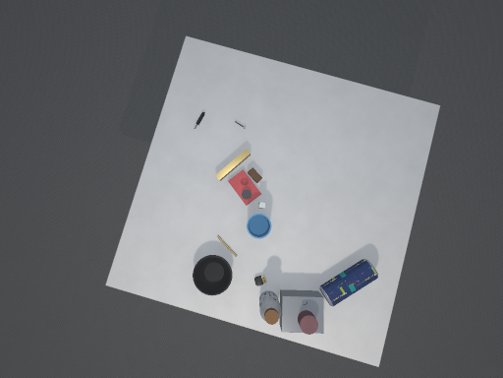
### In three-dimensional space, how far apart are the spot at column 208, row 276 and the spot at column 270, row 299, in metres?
0.169 m

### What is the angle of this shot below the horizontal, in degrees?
85°

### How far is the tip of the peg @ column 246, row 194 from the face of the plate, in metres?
0.009 m

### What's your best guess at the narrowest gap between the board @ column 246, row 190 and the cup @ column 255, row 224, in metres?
0.030 m

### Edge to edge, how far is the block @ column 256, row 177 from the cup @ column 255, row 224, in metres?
0.078 m

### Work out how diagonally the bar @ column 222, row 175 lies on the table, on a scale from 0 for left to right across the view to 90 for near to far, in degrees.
41°

